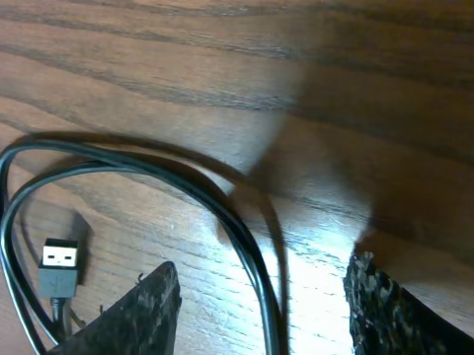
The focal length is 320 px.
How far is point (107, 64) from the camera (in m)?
0.105
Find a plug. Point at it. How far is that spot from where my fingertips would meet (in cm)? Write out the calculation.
Where the fingertips would meet: at (254, 293), depth ≈ 9.5 cm
Plug: at (58, 261), depth ≈ 13.2 cm
Ahead = object depth − fingertip depth = 13.2 − 9.5 = 3.7 cm
Right of the fingertips ≈ -8.1 cm
Down from the fingertips ≈ 0.1 cm
Distance = √(ahead² + right² + down²) = √(3.7² + (-8.1)² + 0.1²) = 8.9 cm
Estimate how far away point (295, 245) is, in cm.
10.1
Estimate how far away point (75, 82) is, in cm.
11.2
